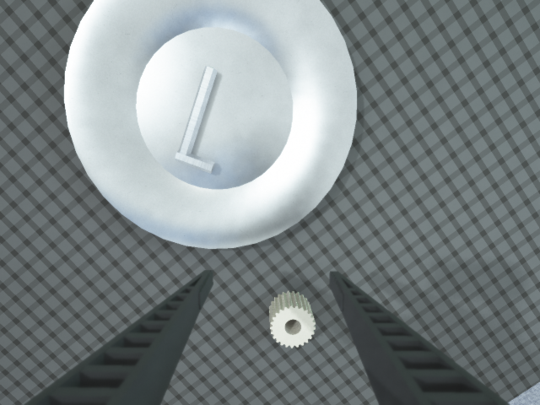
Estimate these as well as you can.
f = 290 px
The hex key @ <195, 124> has a depth from the camera of 19.1 cm.
Relative to the camera, the plate @ <246, 124> sits at a depth of 19.8 cm.
From where the picture was taken, the gear @ <291, 310> is about 20.2 cm away.
Of the surface at <199, 245> and the surface at <530, 381>, the one in front from the camera's view is the surface at <199, 245>.
The plate @ <246, 124> and the hex key @ <195, 124> are 3.4 cm apart.
Along the camera's viewing axis, the surface at <244, 326> is 22.8 cm out.
The straight-line distance between the gear @ <291, 310> and the surface at <211, 366> is 8.9 cm.
